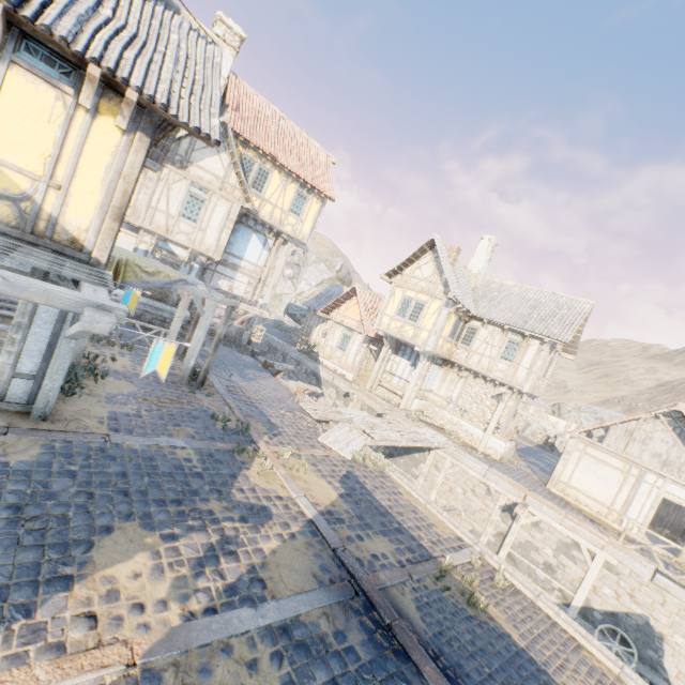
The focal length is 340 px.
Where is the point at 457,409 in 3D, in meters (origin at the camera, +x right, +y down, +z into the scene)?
(6.98, 4.06, 20.78)

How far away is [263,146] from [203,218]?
4.89 m

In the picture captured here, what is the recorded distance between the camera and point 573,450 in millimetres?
16797

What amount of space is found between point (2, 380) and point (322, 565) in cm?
631

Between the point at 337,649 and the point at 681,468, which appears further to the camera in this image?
the point at 681,468

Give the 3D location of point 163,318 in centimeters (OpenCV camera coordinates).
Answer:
(-802, -108, 1533)

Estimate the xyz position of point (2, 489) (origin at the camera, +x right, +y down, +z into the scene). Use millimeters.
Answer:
(-4496, 1947, 4531)

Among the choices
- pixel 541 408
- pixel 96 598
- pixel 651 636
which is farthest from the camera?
pixel 541 408

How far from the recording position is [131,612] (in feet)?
12.3

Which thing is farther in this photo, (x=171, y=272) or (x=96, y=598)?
(x=171, y=272)

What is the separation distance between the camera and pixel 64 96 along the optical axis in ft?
17.5

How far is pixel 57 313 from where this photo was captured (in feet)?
20.1

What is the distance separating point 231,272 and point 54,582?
1695 centimetres

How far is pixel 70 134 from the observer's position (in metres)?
5.49

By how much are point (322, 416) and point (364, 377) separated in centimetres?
1231

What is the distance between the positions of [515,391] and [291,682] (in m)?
18.0

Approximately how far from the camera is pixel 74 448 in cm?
584

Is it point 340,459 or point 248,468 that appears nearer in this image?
point 248,468

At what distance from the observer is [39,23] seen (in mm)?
4605

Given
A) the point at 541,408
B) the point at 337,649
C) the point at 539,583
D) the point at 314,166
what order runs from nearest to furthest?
1. the point at 337,649
2. the point at 539,583
3. the point at 314,166
4. the point at 541,408

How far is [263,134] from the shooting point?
17.8 m

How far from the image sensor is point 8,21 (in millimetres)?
4773

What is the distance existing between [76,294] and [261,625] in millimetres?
4455
